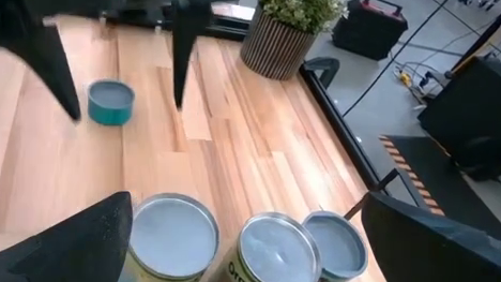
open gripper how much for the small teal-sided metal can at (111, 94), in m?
0.061 m.
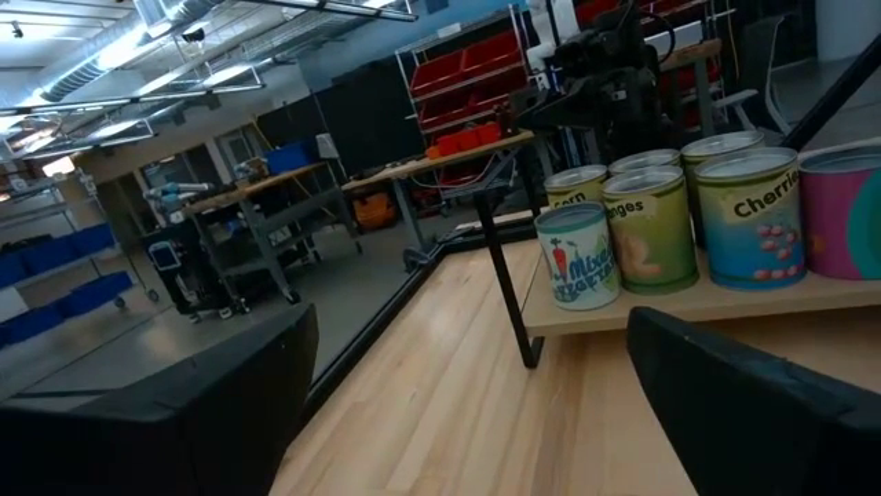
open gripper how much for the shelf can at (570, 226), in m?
0.059 m.
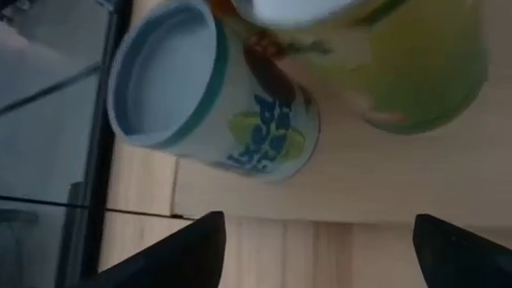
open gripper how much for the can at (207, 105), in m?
0.057 m.
